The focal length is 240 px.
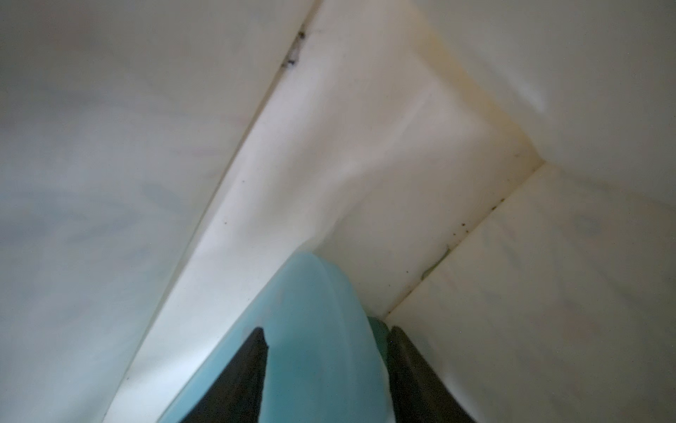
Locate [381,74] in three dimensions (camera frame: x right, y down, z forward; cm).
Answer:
(2.0, -4.8, 9.2)

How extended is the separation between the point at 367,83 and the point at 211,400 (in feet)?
0.355

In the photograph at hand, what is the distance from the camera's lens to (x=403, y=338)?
0.276 feet

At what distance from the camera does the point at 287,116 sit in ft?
0.326

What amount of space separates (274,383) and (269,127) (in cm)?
9.5

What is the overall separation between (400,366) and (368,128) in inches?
3.29

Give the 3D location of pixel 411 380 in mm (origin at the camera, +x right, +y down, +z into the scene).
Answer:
(25, 48, 70)

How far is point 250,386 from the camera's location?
3.05 inches

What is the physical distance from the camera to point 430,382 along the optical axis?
0.218 feet

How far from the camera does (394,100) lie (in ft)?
0.311

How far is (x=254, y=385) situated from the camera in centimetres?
8.0

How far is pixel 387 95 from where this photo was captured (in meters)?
0.094

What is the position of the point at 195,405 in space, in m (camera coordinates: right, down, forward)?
(-0.034, 0.048, 0.061)

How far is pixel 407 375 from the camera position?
2.91 inches

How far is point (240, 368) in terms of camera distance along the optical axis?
0.073 meters
